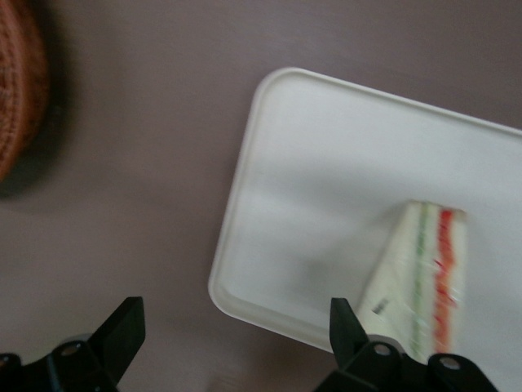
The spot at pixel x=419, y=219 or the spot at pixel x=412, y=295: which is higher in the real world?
The spot at pixel x=412, y=295
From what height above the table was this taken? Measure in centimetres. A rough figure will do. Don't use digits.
Thirty centimetres
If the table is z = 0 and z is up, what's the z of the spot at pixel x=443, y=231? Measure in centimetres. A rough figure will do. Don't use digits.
Five centimetres
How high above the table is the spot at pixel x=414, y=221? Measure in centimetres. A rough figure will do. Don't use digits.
Four centimetres
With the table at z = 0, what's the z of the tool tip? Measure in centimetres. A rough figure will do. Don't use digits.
Seventeen centimetres
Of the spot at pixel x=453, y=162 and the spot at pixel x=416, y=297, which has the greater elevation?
The spot at pixel x=416, y=297
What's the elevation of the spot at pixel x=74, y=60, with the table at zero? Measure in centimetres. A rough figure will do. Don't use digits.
Zero centimetres
